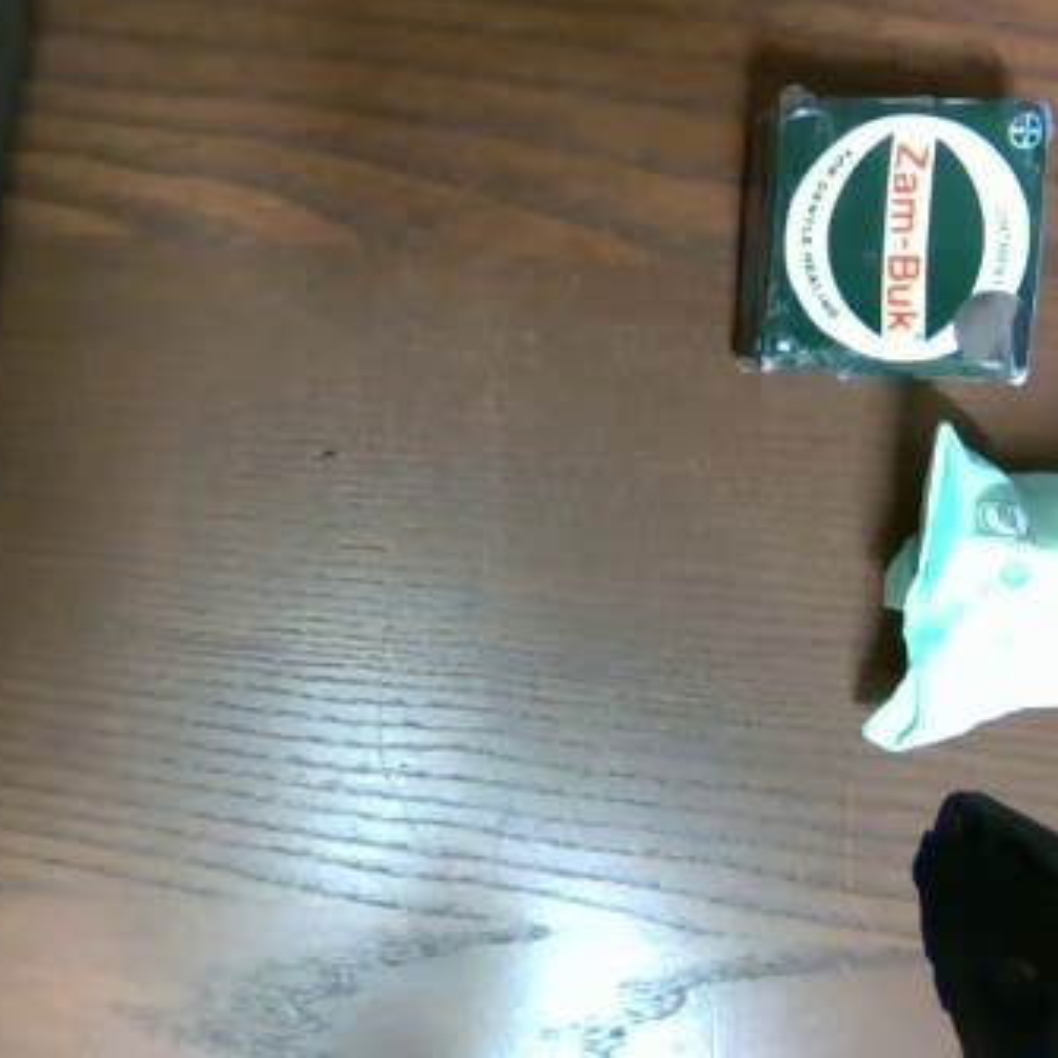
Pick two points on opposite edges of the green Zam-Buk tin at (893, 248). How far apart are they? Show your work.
Physical size ≈ 6.2 cm
Opposite edges: (886, 373), (903, 99)
Apparent size = √((903 - 886)² + (373 - 99)²) = 275 px
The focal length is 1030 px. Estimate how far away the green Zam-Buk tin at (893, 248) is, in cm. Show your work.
Depth = focal length × physical size / apparent size = 1030 × 6.2 / 275 = 23.2 cm
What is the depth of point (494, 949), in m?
0.28
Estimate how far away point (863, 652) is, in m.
0.27
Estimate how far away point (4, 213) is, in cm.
26.9
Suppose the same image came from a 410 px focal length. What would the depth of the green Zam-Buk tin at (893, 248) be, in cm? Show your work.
Depth = focal length × physical size / apparent size = 410 × 6.2 / 275 = 9.2 cm
